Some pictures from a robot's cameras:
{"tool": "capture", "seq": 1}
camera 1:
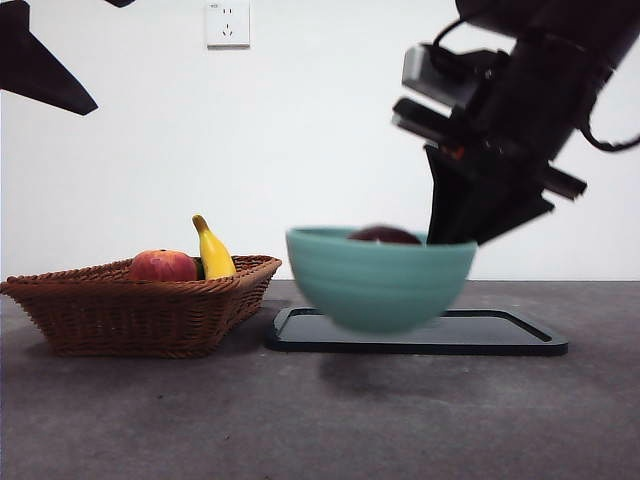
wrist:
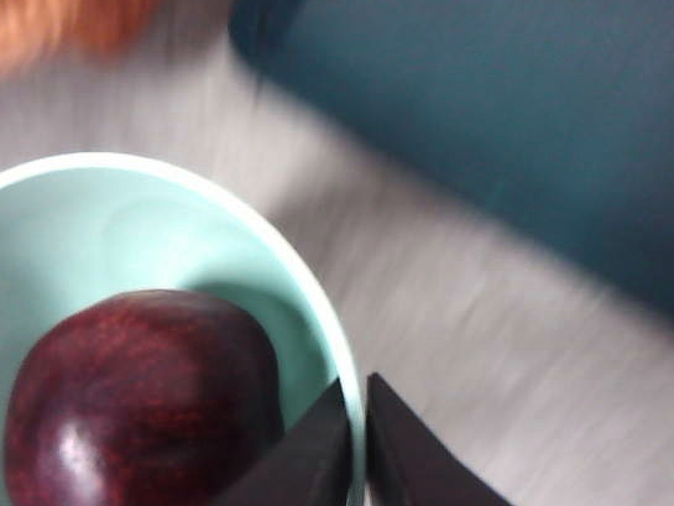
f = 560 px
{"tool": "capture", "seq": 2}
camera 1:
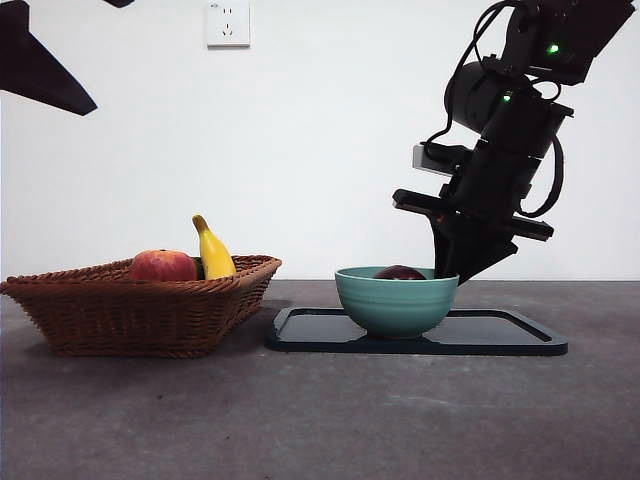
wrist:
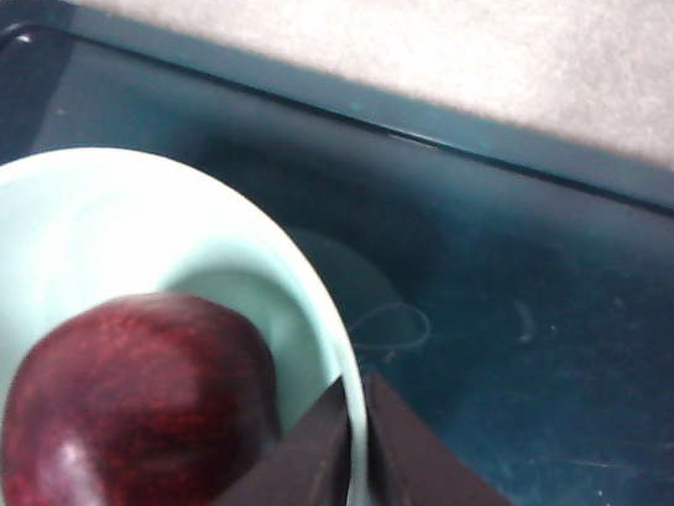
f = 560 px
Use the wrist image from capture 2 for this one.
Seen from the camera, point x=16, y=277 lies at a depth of 14.5 cm.
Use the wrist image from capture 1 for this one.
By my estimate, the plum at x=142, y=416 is 10.7 cm from the camera.
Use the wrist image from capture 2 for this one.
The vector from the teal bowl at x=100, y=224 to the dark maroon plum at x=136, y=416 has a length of 5.6 cm.
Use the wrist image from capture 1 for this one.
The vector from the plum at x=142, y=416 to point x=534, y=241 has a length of 13.7 cm.
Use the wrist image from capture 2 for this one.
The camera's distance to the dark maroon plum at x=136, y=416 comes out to 10.6 cm.
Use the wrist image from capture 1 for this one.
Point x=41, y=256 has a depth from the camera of 14.3 cm.
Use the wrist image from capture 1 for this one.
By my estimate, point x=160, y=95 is 23.9 cm from the camera.
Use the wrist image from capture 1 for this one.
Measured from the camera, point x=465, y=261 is 19.8 cm away.
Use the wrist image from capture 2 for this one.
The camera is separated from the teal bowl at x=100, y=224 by 14.2 cm.
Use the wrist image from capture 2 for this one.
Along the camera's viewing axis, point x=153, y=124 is 17.9 cm out.
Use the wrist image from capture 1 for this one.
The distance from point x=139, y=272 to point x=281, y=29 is 12.4 cm.
